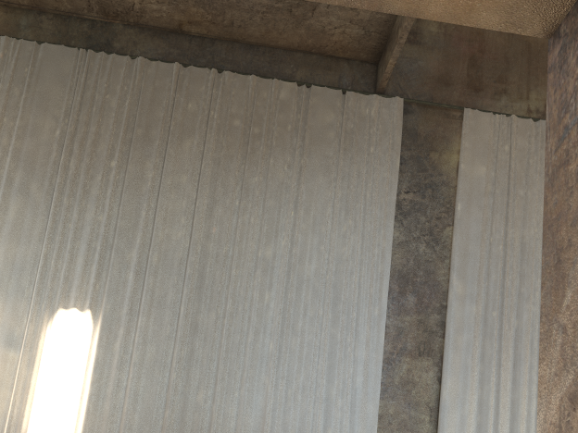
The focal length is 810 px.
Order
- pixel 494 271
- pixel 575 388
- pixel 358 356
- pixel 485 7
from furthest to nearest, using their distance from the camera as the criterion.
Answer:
pixel 494 271
pixel 358 356
pixel 485 7
pixel 575 388

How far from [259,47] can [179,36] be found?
4.31ft

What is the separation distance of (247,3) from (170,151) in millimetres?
2496

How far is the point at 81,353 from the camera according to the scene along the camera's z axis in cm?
1117

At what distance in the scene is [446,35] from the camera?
14437mm

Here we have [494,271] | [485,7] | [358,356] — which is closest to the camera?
[485,7]

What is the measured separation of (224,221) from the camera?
485 inches

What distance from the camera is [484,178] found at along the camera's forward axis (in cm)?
1321

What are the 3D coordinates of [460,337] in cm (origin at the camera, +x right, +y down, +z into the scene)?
(254, 179, 1210)

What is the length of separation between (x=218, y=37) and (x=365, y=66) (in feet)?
7.99

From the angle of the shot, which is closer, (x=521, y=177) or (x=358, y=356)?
(x=358, y=356)

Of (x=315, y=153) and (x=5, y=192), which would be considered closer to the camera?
(x=5, y=192)

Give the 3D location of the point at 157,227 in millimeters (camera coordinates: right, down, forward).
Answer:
(-1957, 156, 12131)

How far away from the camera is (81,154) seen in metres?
12.5

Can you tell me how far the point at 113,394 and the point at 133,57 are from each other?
5458mm

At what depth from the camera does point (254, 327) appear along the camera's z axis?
11.7 meters

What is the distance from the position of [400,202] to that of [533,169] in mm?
2176

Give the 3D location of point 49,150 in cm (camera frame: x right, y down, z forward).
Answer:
(-362, -99, 1246)

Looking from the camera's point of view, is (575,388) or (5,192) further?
(5,192)

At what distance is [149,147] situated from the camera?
12.7 meters

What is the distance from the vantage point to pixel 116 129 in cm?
1278

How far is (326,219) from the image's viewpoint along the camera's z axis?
12.5 m

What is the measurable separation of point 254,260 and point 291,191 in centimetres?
125
